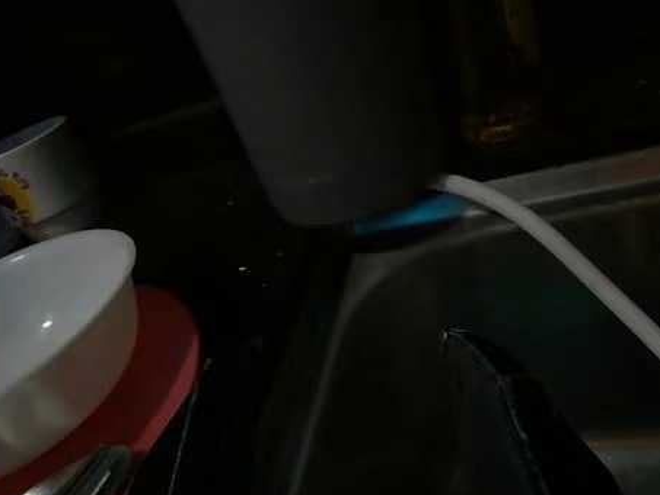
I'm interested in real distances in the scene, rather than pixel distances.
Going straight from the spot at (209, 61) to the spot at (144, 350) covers 0.153 m.
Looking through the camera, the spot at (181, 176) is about 0.476 m away.
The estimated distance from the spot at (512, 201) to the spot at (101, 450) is 0.229 m.
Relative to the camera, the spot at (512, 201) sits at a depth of 0.314 m.
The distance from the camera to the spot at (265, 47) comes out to 0.277 m.
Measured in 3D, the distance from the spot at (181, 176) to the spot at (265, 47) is 0.221 m.
